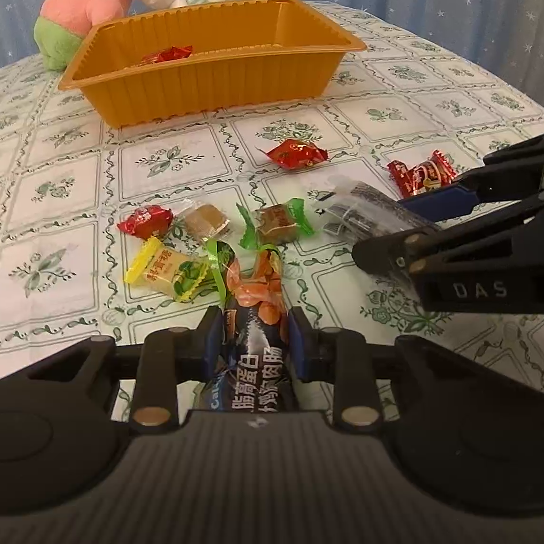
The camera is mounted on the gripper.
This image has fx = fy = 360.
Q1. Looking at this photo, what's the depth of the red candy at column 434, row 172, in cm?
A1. Estimated at 22.5 cm.

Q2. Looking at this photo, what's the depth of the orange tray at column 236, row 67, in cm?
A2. Estimated at 27.5 cm.

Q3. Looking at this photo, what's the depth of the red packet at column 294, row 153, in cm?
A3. Estimated at 23.8 cm.

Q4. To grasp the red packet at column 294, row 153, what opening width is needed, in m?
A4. About 0.021 m.

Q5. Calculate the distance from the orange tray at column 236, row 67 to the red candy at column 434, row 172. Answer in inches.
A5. Approximately 7.0 in.

